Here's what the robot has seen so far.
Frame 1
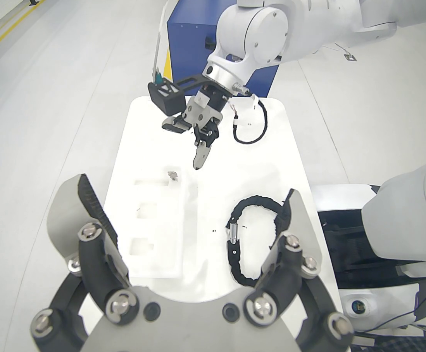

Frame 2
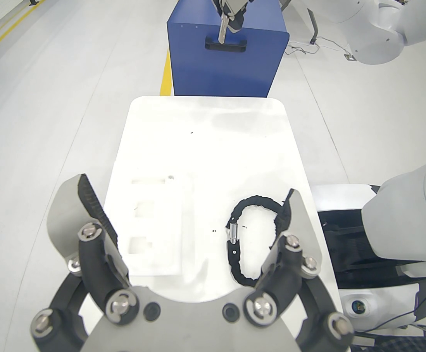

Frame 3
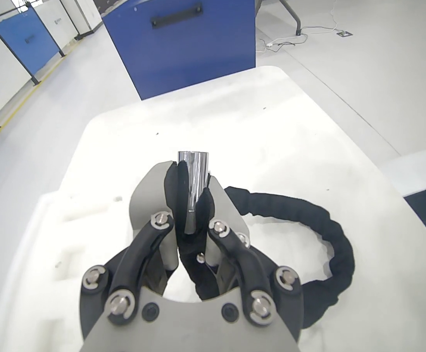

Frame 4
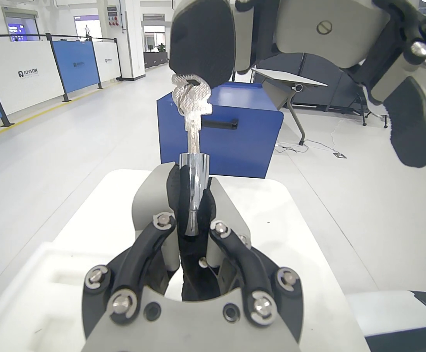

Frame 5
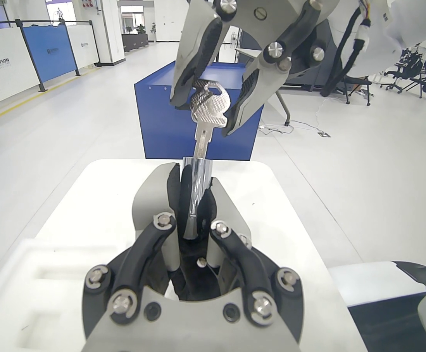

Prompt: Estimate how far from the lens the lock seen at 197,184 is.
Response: 10.9 cm

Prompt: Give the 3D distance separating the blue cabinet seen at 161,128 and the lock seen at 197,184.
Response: 57.0 cm

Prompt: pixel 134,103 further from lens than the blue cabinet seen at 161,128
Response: Yes

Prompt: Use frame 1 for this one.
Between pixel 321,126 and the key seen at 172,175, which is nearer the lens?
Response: The key seen at 172,175

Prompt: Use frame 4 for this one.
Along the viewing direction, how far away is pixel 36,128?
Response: 229.4 cm

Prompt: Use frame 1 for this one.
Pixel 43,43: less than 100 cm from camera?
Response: No

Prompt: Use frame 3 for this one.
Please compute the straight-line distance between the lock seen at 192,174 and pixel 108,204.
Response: 25.0 cm

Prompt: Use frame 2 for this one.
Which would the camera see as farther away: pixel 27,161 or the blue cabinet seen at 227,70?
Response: Pixel 27,161

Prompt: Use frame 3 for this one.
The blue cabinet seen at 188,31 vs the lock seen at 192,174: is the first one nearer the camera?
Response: No

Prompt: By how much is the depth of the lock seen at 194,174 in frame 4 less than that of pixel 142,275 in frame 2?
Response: 27.8 cm

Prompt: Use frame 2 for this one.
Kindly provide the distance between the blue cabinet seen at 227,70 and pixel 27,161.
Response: 153.2 cm

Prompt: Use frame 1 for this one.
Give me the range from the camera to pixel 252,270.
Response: 44.2 cm

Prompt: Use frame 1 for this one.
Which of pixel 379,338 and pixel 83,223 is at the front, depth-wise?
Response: Pixel 83,223

